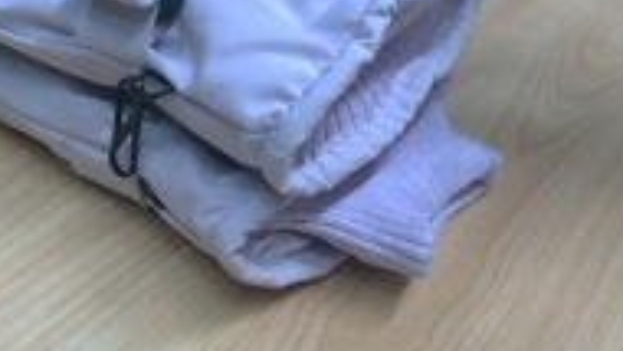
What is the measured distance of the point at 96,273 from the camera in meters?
0.183

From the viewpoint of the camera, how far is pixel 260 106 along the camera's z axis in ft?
0.516

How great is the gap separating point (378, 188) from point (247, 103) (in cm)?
4.2

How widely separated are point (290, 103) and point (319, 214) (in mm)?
30

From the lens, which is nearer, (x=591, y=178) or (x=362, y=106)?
(x=362, y=106)

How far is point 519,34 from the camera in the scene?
32.8 centimetres

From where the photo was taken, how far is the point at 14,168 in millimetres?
215

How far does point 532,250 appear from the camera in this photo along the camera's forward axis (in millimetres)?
207

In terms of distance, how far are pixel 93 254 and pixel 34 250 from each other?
0.053 feet

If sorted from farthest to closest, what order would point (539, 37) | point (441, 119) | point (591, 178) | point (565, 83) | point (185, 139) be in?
1. point (539, 37)
2. point (565, 83)
3. point (591, 178)
4. point (441, 119)
5. point (185, 139)

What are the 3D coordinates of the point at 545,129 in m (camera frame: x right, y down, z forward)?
(0.082, -0.017, 0.262)

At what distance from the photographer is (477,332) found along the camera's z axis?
0.592 feet

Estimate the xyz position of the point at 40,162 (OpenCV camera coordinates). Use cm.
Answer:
(-8.6, -0.4, 21.8)

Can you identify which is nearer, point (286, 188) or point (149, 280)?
point (286, 188)

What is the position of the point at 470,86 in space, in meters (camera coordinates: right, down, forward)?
(0.061, -0.035, 0.283)

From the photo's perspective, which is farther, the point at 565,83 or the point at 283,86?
the point at 565,83

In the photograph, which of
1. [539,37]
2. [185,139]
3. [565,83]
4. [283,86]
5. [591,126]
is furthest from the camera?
[539,37]

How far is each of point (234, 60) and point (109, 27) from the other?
0.037 metres

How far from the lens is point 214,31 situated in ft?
0.541

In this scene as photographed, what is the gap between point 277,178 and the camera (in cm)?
16.0

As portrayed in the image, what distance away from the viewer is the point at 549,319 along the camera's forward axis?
0.611ft

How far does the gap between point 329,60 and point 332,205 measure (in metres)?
0.035

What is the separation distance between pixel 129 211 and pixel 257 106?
0.067m
